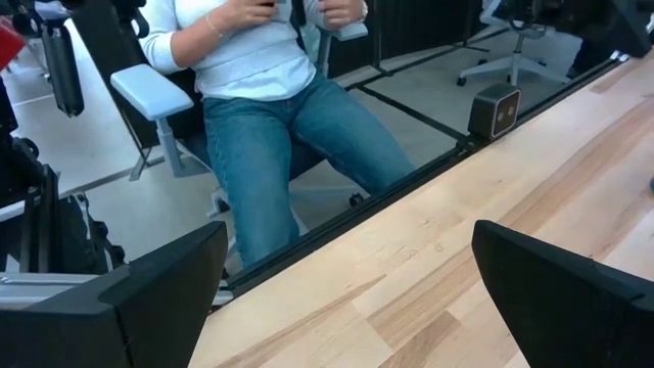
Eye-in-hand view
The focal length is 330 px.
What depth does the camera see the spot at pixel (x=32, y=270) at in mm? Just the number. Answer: 274
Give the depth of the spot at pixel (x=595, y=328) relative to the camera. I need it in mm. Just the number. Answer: 64
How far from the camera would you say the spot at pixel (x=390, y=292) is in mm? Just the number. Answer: 236
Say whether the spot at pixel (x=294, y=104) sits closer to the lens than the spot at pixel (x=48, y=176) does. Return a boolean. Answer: false
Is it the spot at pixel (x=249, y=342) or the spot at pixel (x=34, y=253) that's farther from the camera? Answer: spot at pixel (x=34, y=253)
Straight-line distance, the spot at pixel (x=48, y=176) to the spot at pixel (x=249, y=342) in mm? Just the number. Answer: 313
